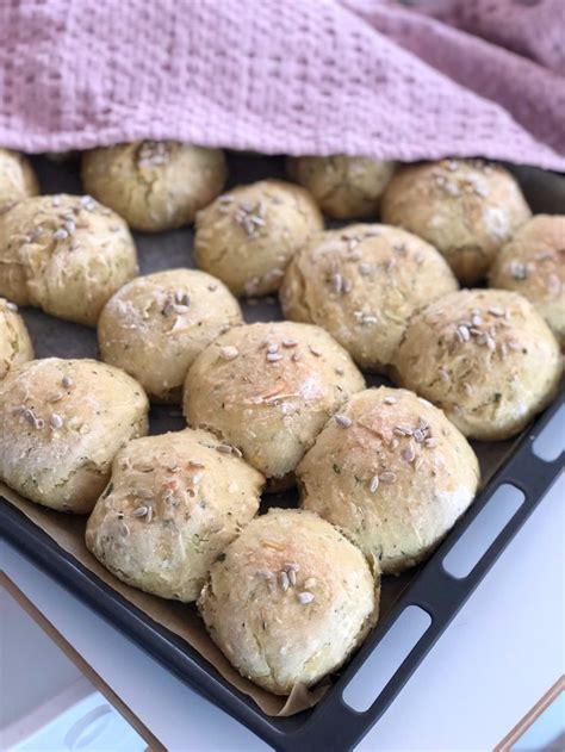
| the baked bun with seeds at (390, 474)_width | 0.07 m |
